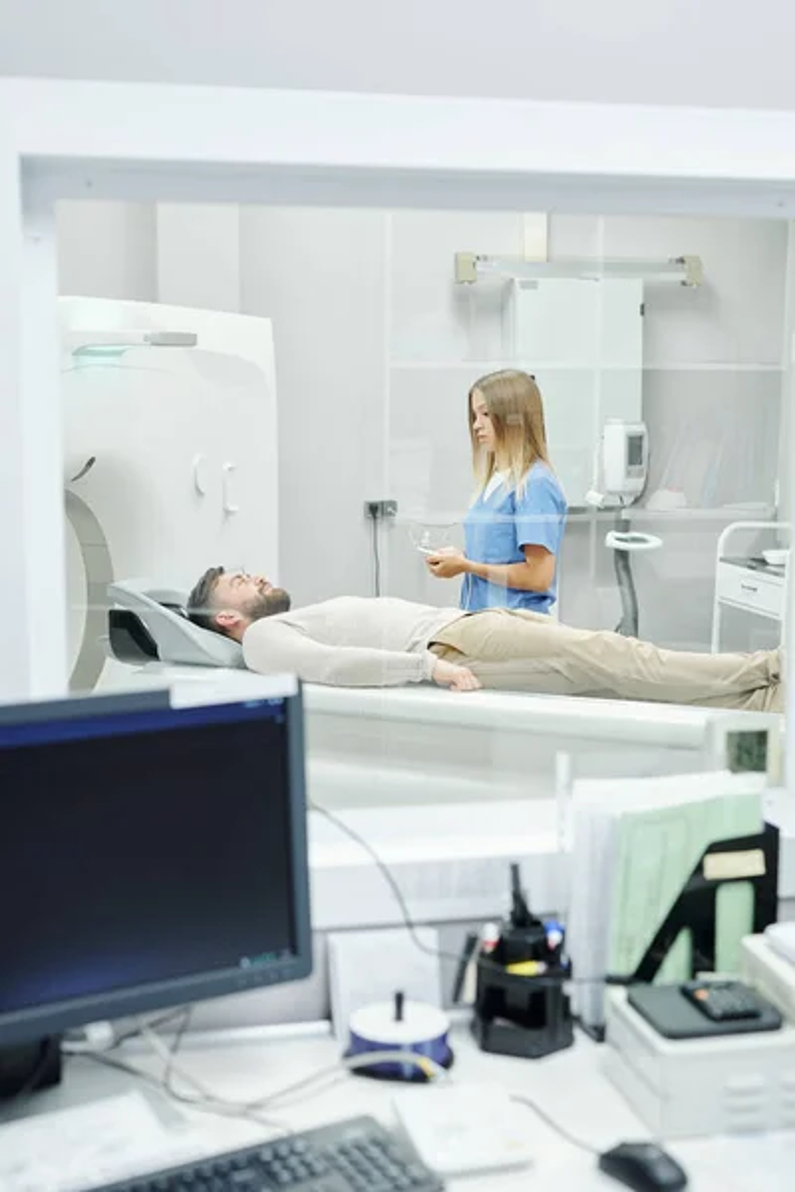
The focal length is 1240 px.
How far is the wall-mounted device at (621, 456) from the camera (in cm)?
423.8
